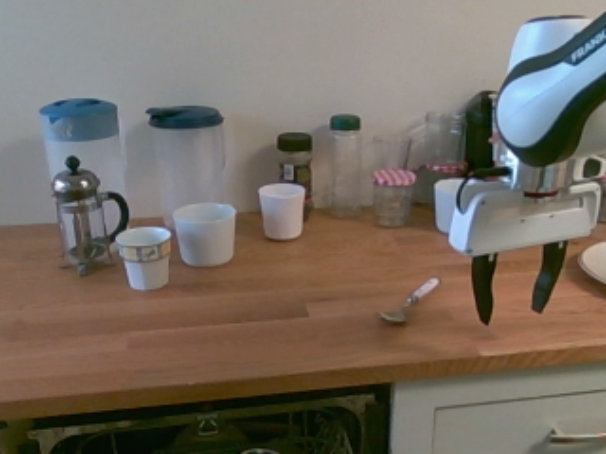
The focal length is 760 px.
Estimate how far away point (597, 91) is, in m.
0.644
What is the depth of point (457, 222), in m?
0.849
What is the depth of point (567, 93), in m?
0.664
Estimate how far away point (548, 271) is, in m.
0.932
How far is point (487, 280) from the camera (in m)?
0.888
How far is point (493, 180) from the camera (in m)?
0.844
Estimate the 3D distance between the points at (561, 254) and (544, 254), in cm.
2.0
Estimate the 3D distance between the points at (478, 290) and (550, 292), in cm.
10.2
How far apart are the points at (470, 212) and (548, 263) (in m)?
0.159
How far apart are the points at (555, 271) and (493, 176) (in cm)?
16.9
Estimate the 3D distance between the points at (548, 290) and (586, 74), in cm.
34.7
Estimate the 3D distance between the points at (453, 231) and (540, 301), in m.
0.178
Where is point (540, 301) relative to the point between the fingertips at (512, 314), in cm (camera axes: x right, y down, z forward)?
3.8, -1.6, 0.9
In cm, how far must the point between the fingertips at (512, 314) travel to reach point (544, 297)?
4.6
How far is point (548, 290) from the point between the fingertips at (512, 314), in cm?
5.3
